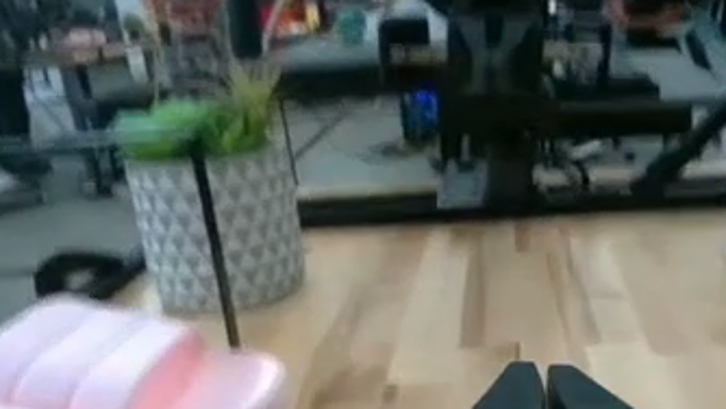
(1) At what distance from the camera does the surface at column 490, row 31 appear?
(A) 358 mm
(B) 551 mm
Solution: B
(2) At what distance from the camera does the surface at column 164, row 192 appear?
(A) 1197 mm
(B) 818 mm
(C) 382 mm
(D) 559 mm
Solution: D
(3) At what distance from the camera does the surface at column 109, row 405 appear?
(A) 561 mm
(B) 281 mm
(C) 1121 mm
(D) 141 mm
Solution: B
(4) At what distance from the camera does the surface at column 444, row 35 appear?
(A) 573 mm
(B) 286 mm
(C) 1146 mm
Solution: A
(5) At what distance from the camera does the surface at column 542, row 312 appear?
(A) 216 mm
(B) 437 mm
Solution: B
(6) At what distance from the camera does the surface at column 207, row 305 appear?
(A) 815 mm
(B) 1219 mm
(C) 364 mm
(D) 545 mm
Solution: D
